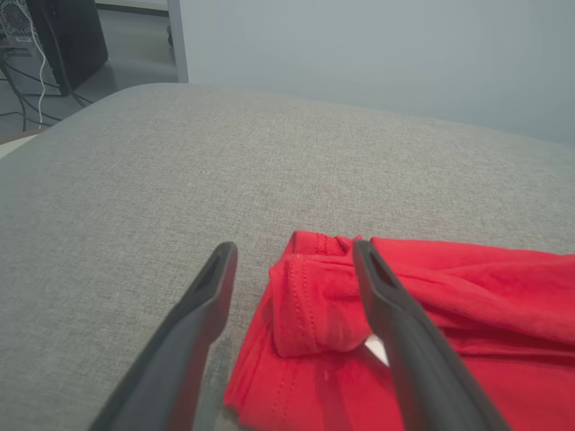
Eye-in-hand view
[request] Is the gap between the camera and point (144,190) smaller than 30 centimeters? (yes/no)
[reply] yes
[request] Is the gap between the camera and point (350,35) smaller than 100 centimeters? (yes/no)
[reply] yes
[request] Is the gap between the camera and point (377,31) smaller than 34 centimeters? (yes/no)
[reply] no
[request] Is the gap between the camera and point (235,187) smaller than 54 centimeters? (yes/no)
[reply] yes
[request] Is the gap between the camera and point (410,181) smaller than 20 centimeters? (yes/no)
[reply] no
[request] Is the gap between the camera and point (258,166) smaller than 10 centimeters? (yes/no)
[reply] no
